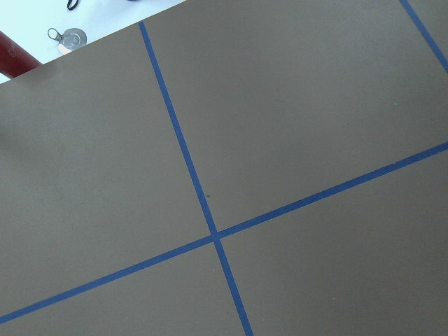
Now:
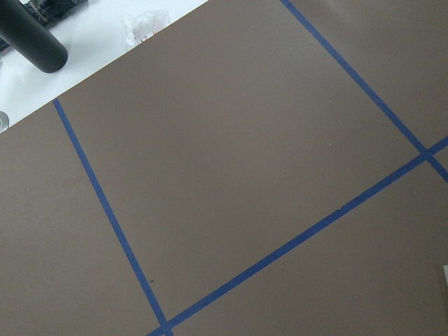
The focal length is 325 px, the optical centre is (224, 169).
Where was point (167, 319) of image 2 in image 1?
[218, 230]
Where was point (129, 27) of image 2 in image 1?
out of view
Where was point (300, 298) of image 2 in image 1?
[342, 234]
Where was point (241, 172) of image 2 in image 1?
[306, 115]
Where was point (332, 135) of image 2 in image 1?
[400, 96]
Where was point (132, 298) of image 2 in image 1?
[189, 207]
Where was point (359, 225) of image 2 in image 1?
[409, 180]
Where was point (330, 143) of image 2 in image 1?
[396, 103]
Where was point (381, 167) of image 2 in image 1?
[441, 133]
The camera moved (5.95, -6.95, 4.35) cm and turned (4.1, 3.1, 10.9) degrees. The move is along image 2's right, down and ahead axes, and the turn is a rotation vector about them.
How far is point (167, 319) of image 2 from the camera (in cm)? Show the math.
Match in image 1: (218, 230)
Lens distortion: small
Without the rotation = (218, 230) rotated by (-4.1, -3.1, -10.9) degrees = (214, 256)
Parallax in y = 256 - 319 = -63 px
Pixels from centre = 256 - 169 = 87 px
Depth = (focal length * move down - pixels from centre * move ahead) / parallax = (325 * (-6.95) - 87 * 4.35) / (-63) = (-2258.75 - 378.45) / (-63) = -2637.2 / (-63) = 41.9 cm
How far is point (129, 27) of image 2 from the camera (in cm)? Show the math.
Match in image 1: out of view, so can't triangulate
Estimated depth ~ 68.5 cm
